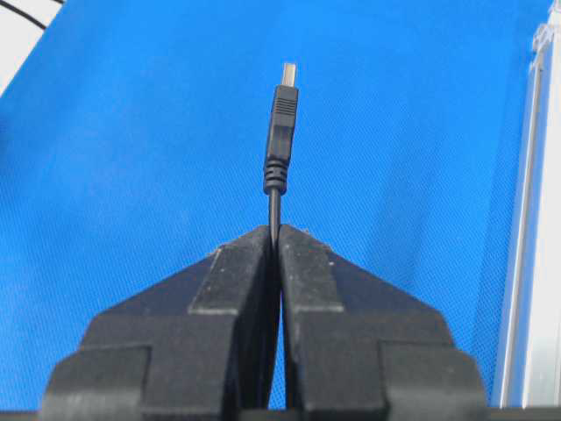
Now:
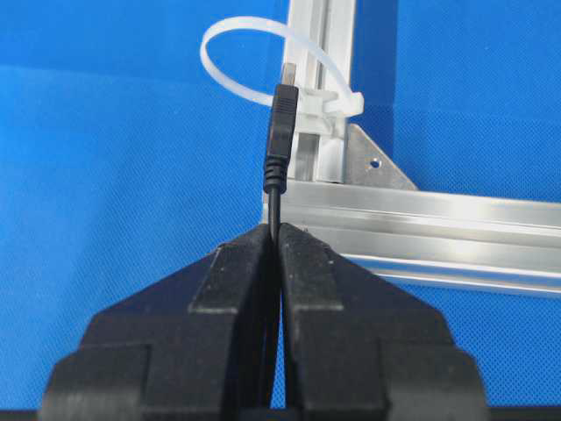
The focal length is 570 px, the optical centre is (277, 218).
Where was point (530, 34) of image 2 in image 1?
out of view
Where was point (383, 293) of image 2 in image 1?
on the gripper
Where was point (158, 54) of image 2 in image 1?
out of view
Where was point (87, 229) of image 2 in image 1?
out of view
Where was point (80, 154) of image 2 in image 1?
out of view
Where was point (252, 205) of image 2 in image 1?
out of view
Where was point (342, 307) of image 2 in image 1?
on the gripper
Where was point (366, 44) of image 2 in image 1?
out of view
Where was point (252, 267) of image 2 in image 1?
on the gripper
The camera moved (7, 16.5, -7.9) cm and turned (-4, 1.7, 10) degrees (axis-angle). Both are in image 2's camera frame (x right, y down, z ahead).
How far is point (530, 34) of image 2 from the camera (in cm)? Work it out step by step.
Match in image 1: out of view, so can't triangulate
Depth ~ 28.3 cm
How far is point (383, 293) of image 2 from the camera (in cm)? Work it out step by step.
Match in image 1: it moves with the camera, so can't triangulate
Depth ~ 9.1 cm
